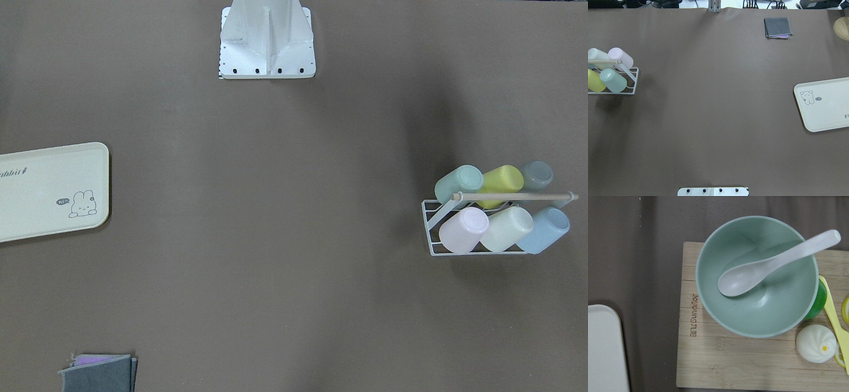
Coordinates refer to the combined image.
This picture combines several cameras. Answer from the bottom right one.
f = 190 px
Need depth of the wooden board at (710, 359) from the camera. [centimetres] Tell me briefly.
Along the camera's viewing axis, the wooden board at (710, 359) is 31.3 cm out.

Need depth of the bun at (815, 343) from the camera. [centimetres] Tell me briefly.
Along the camera's viewing axis, the bun at (815, 343) is 28.9 cm out.

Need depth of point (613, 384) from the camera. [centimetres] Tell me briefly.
Along the camera's viewing axis, point (613, 384) is 31.6 cm out.

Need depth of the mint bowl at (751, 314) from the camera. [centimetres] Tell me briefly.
Along the camera's viewing axis, the mint bowl at (751, 314) is 25.1 cm out.

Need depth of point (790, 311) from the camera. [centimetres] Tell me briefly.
Along the camera's viewing axis, point (790, 311) is 22.7 cm out.

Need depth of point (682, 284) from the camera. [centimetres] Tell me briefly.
Along the camera's viewing axis, point (682, 284) is 31.2 cm out.

